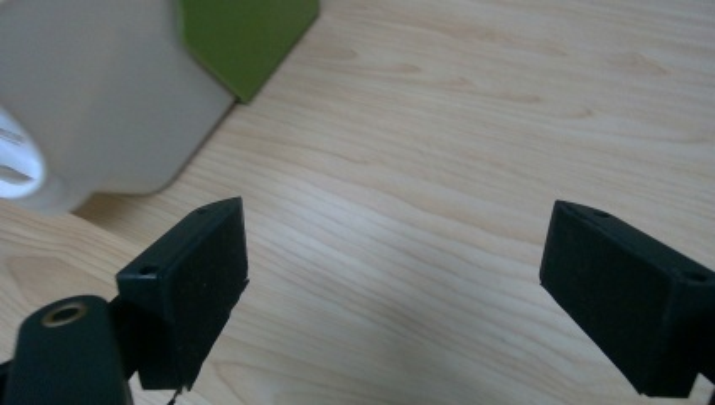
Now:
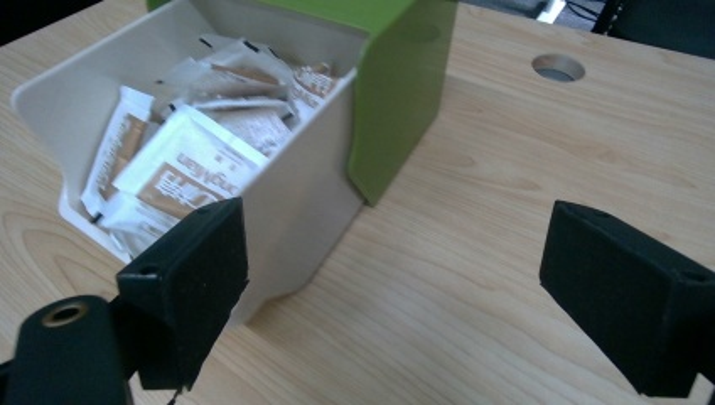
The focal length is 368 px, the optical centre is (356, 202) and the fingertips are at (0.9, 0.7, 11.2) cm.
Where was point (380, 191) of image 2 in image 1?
[253, 88]
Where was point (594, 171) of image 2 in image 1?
[474, 50]
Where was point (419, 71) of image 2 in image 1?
out of view
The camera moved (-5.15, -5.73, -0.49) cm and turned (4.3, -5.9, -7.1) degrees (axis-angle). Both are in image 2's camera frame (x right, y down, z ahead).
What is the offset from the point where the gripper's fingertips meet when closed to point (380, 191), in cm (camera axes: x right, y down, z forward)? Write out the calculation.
In image 1: (253, 88)
Lens distortion: small
Without the rotation = (253, 88) rotated by (-4.3, 5.9, 7.1) degrees = (307, 111)
Parallax in y = 111 - 191 = -80 px
Pixels from centre = 111 - 202 = -91 px
Depth = (focal length · move down - pixels from centre · move ahead) / parallax = (368 · (-5.73) - (-91) · (-0.49)) / (-80) = (-2108.64 - 44.59) / (-80) = -2153.23 / (-80) = 26.9 cm
Right of the camera = (x - centre x) · depth / focal length = (380 - 356) · 26.9 / 368 = 1.8 cm
Down from the camera = (y - centre y) · depth / focal length = (191 - 202) · 26.9 / 368 = -0.8 cm
Offset = (right, down, depth) - fingertips = (1.8, -0.8, 26.9) - (0.9, 0.7, 11.2) = (0.9, -1.5, 15.7) cm
Would closing now pinch that exact spot? no
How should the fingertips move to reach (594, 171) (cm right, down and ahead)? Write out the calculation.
In image 1: (474, 50)
Lens distortion: small
Without the rotation = (474, 50) rotated by (-4.3, 5.9, 7.1) degrees = (530, 94)
Parallax in y = 94 - 171 = -77 px
Pixels from centre = 94 - 202 = -108 px
Depth = (focal length · move down - pixels from centre · move ahead) / parallax = (368 · (-5.73) - (-108) · (-0.49)) / (-77) = (-2108.64 - 52.92) / (-77) = -2161.56 / (-77) = 28.1 cm
Right of the camera = (x - centre x) · depth / focal length = (594 - 356) · 28.1 / 368 = 18.2 cm
Down from the camera = (y - centre y) · depth / focal length = (171 - 202) · 28.1 / 368 = -2.4 cm
Offset = (right, down, depth) - fingertips = (18.2, -2.4, 28.1) - (0.9, 0.7, 11.2) = (17.3, -3.1, 16.9) cm
Would closing now pinch that exact spot? no
